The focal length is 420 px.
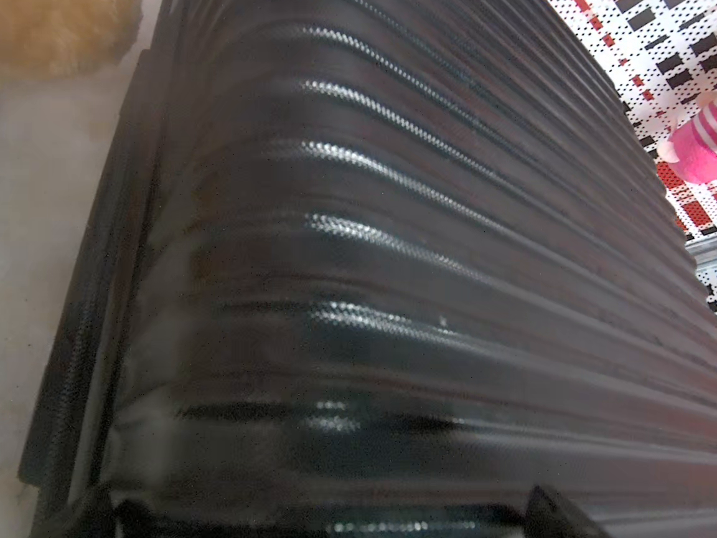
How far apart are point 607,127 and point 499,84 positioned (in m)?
0.15

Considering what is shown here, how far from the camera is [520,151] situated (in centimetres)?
18.5

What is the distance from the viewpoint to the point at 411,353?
0.341 feet

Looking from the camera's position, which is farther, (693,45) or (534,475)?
(693,45)

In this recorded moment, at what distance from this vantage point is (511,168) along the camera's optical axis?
173 millimetres

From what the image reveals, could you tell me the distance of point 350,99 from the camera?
0.386 ft

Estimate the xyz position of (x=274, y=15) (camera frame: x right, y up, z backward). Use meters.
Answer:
(-0.025, 0.069, -0.119)

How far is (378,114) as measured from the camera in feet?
0.41

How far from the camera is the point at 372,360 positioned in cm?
9.6

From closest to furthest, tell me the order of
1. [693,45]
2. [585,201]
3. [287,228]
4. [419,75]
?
1. [287,228]
2. [419,75]
3. [585,201]
4. [693,45]

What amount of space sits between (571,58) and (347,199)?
0.27m

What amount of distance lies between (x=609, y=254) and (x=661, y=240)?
117 mm

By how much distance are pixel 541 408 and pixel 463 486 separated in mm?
46

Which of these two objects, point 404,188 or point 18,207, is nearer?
point 404,188

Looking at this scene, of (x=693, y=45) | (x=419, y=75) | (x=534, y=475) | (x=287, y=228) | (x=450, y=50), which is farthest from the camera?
(x=693, y=45)

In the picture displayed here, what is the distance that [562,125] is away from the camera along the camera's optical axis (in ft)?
0.77

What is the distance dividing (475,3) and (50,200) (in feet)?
0.86

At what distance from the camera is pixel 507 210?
159 millimetres

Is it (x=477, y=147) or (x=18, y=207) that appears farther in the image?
(x=18, y=207)

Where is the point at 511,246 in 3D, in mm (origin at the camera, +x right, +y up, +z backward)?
(53, 7, -154)

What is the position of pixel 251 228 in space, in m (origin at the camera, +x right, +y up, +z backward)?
(-0.025, 0.009, -0.096)

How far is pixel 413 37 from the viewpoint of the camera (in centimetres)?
15.4

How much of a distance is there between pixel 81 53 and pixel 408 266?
7.78 inches
